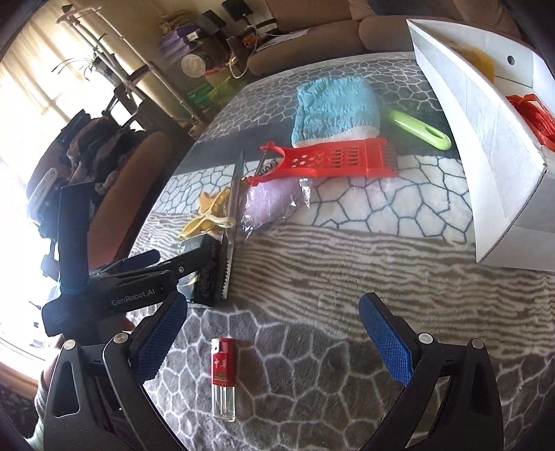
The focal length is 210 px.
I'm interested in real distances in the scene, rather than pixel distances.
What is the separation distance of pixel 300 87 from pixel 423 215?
27.8cm

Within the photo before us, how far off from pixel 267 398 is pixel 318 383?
44 millimetres

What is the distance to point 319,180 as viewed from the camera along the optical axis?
0.217m

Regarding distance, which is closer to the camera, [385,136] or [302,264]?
[302,264]

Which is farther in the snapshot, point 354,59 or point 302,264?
point 354,59

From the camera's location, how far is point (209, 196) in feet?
0.943

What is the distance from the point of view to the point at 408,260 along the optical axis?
137mm

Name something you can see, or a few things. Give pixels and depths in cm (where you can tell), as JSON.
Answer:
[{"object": "red lighter", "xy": [223, 374], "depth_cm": 14.8}, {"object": "white box", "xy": [486, 138]}, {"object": "red grater", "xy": [332, 162], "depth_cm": 19.8}, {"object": "green handle", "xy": [420, 128], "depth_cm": 17.1}, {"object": "serrated knife", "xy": [232, 215], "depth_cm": 22.9}, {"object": "blue mitt", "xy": [332, 103], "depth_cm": 25.6}]

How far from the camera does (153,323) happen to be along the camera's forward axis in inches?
2.97

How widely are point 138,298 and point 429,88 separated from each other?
437 mm

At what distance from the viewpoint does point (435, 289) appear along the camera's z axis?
116 millimetres

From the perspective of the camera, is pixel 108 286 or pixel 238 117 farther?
pixel 238 117

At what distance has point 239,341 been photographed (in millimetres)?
169

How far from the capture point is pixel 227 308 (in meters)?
0.192

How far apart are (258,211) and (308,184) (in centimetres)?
5.7

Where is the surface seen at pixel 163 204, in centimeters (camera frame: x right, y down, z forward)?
(-21.4, -5.1, 37.6)

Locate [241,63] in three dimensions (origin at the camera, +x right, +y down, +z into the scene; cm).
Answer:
(-17.4, -93.3, 91.9)

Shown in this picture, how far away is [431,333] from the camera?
0.103 meters
